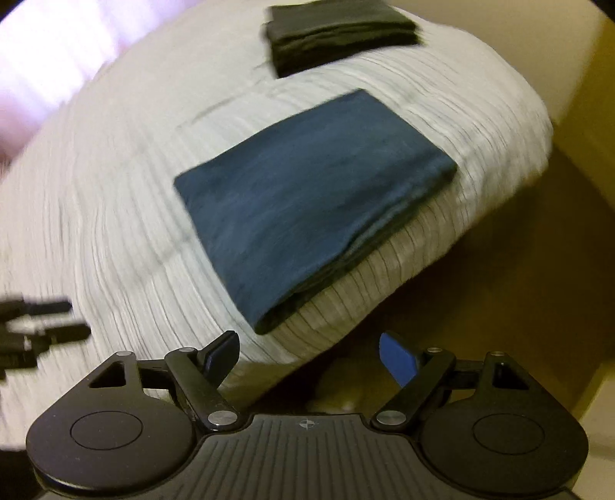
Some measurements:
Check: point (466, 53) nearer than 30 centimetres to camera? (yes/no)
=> no
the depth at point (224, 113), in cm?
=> It's roughly 47.3 centimetres from the lens.
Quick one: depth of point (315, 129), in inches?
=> Roughly 14.1 inches from the viewpoint.
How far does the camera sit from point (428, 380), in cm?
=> Approximately 6.9 centimetres.
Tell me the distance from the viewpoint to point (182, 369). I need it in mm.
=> It's roughly 76 millimetres from the lens.
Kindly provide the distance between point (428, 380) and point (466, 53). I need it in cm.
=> It's about 70.6 centimetres.
